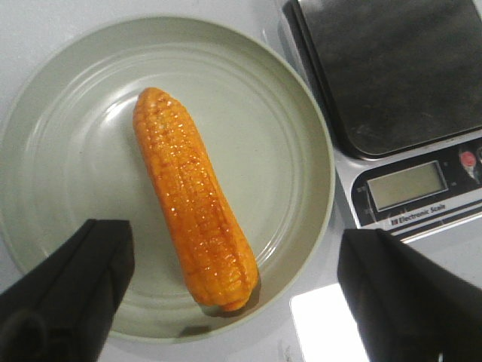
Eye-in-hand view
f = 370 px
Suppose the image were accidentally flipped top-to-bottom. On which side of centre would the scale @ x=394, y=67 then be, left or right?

Right.

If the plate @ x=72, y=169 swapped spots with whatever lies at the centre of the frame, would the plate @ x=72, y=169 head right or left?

Right.

